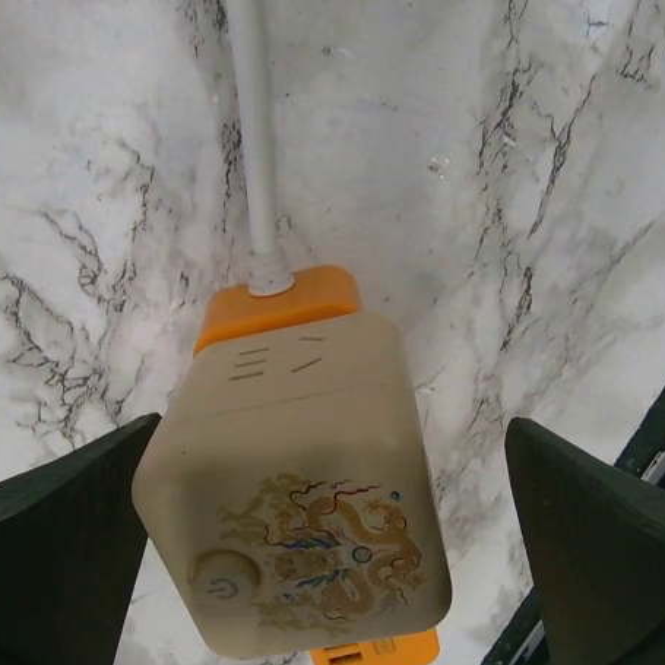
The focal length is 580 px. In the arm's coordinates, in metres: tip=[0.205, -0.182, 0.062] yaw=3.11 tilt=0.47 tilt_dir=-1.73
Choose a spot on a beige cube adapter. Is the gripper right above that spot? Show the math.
Beige cube adapter: at (284, 500)
Where the gripper would land: (335, 430)
Error right in the picture ≈ -0.010 m
Error up in the picture ≈ 0.013 m (measured parallel to the ground, though from here the point appears below the landing spot)
Picture right, in the arm's axes = (cos(yaw), sin(yaw)) = (cos(3.11), sin(3.11)) = (-1.000, 0.032)
Picture up, in the arm's axes = (-sin(yaw), cos(yaw)) = (-0.032, -1.000)
Move = error right · picture right + error up · picture up = -0.010 · (-1.000, 0.032) + 0.013 · (-0.032, -1.000) = (0.010, -0.013) m
Target = tip + move = (0.205, -0.182) + (0.010, -0.013) = (0.215, -0.195) m
Distance to move = √(0.010² + (-0.013)²) = 0.016 m
Lined up (within 0.02 m)? 0.016 < 0.02, so yes
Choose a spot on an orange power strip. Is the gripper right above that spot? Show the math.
Orange power strip: at (325, 291)
Where the gripper would land: (335, 430)
Error right in the picture ≈ -0.002 m
Error up in the picture ≈ 0.030 m
Picture right, in the arm's axes = (cos(yaw), sin(yaw)) = (cos(3.11), sin(3.11)) = (-1.000, 0.032)
Picture up, in the arm's axes = (-sin(yaw), cos(yaw)) = (-0.032, -1.000)
Move = error right · picture right + error up · picture up = -0.002 · (-1.000, 0.032) + 0.030 · (-0.032, -1.000) = (0.001, -0.030) m
Target = tip + move = (0.205, -0.182) + (0.001, -0.030) = (0.206, -0.212) m
Distance to move = √(0.001² + (-0.030)²) = 0.030 m
Lined up (within 0.02 m)? 0.030 ≥ 0.02, so no
